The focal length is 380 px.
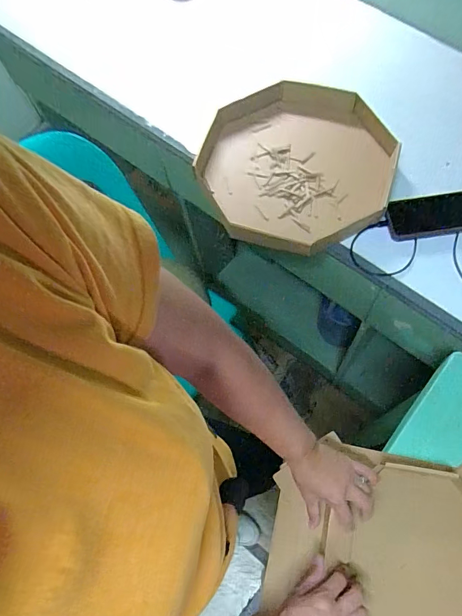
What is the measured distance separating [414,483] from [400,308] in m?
0.324

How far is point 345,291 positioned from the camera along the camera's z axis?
0.796 metres

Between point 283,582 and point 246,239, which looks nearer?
point 283,582

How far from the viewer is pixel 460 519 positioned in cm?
48.1

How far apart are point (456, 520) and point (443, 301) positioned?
1.173 feet

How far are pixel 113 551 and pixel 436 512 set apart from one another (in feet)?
1.699

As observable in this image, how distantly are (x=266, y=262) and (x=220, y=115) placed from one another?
41.1 cm

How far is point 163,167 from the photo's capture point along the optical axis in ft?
3.185

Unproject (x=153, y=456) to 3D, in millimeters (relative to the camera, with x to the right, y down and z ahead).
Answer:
(-43, 87, 209)

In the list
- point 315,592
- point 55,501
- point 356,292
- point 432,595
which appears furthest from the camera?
point 356,292

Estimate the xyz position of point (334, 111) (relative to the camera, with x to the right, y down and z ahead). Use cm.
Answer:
(21.9, -37.7, 86.1)

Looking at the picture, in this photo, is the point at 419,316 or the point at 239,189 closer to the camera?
the point at 419,316

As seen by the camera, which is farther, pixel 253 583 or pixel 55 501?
pixel 253 583

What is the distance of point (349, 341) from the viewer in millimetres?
1200

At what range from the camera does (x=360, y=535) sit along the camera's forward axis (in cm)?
49.7

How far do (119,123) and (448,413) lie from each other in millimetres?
909

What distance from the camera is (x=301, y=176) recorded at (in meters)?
0.793

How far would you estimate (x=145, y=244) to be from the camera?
27.4 centimetres

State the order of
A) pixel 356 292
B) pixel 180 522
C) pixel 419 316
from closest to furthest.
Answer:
pixel 180 522
pixel 419 316
pixel 356 292

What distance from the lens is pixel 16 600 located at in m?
0.153

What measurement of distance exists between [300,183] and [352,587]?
0.689 metres

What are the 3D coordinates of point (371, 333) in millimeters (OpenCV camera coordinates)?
(439, 90, 1144)

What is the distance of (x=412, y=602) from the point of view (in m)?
0.442
